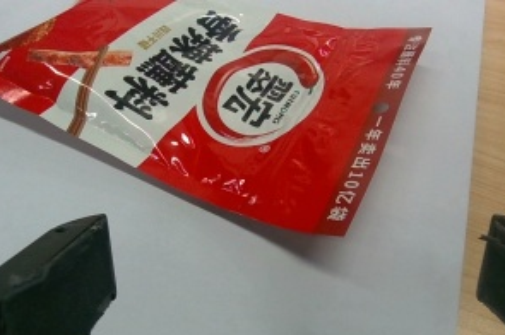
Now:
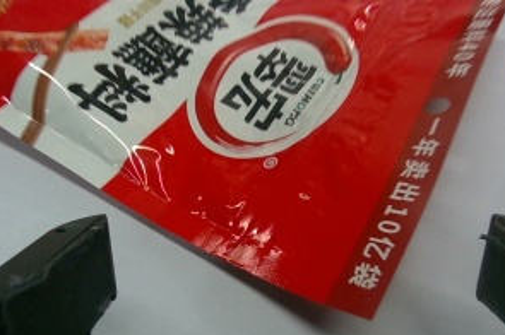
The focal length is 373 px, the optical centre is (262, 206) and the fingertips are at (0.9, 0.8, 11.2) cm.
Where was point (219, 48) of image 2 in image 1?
[217, 67]
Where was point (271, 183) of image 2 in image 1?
[265, 162]
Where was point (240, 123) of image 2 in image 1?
[239, 122]
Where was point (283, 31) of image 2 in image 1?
[265, 56]
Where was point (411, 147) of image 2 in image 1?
[364, 135]
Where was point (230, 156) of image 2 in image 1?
[233, 145]
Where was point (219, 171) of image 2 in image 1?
[226, 155]
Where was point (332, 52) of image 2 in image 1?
[304, 72]
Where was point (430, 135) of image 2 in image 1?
[376, 127]
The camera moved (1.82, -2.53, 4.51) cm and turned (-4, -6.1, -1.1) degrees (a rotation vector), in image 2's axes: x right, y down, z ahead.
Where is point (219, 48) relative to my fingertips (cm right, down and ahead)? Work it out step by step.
Match in image 1: (217, 67)
Lens distortion: small
With the camera's turn undone = (217, 67) rotated by (4, 6.1, 1.1) degrees = (259, 37)
Disparity in x = 259 - 219 = 40 px
Pixels from centre = 259 - 262 = -3 px
Depth = (focal length × move right - pixels from centre × move ahead) / disparity = (373 × 1.82 - (-3) × 4.51) / 40 = (678.86 - (-13.53)) / 40 = 692.39 / 40 = 17.3 cm
Right of the camera = (x - centre x) × depth / focal length = (219 - 262) × 17.3 / 373 = -2.0 cm
Down from the camera = (y - centre y) × depth / focal length = (48 - 206) × 17.3 / 373 = -7.3 cm
From the fingertips = (right, down, depth) - fingertips = (-2.0, -7.3, 17.3) - (0.9, 0.8, 11.2) = (-2.9, -8.1, 6.1) cm
Between the fingers? no
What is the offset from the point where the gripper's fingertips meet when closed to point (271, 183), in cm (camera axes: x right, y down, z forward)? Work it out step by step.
Match in image 1: (265, 162)
Lens distortion: small
With the camera's turn undone = (265, 162) rotated by (4, 6.1, 1.1) degrees = (306, 135)
Disparity in y = 135 - 183 = -48 px
Pixels from centre = 135 - 206 = -71 px
Depth = (focal length × move down - pixels from centre × move ahead) / disparity = (373 × (-2.53) - (-71) × 4.51) / (-48) = (-943.69 - (-320.21)) / (-48) = -623.48 / (-48) = 13.0 cm
Right of the camera = (x - centre x) × depth / focal length = (271 - 262) × 13.0 / 373 = 0.3 cm
Down from the camera = (y - centre y) × depth / focal length = (183 - 206) × 13.0 / 373 = -0.8 cm
From the fingertips = (right, down, depth) - fingertips = (0.3, -0.8, 13.0) - (0.9, 0.8, 11.2) = (-0.6, -1.6, 1.8) cm
Between the fingers? no
